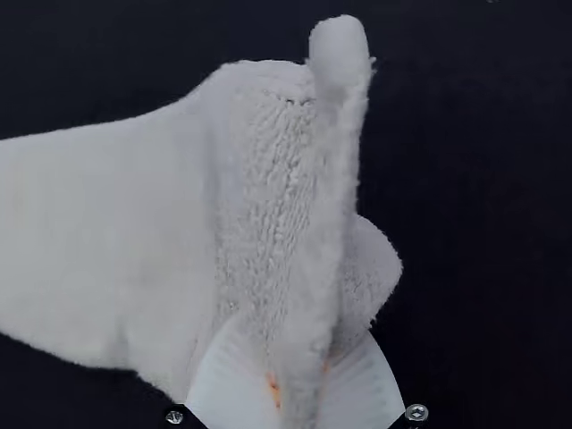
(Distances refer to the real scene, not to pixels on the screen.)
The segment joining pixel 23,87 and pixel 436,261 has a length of 10.3 in.
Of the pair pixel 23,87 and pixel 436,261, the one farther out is pixel 23,87.
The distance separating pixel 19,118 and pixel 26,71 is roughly 1.5 in.
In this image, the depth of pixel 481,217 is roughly 6.6 in.
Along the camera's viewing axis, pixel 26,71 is 10.3 in out.
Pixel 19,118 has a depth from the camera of 9.9 in.
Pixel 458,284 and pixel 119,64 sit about 7.8 in from each other.
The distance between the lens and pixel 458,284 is 6.4 in.
